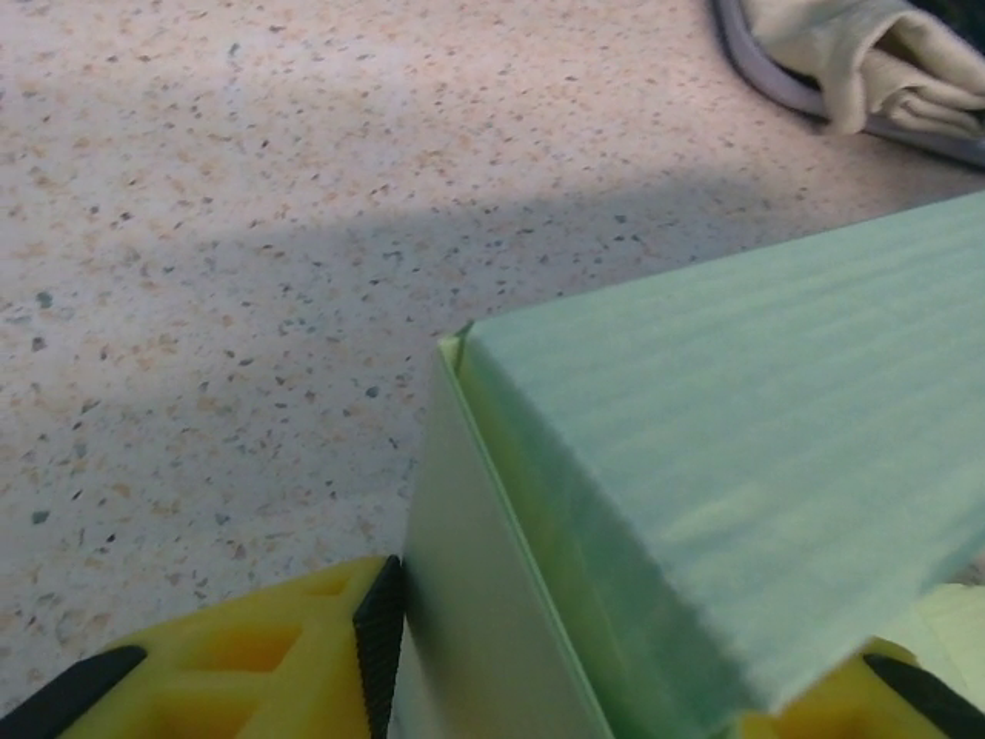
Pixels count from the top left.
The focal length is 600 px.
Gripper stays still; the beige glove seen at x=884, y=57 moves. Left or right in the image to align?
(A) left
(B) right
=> A
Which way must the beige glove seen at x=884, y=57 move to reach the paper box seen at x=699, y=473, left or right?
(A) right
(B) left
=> B
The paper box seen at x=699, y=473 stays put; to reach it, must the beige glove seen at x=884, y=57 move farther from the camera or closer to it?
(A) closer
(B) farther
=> A
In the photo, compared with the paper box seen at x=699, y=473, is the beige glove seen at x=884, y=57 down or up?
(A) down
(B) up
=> B
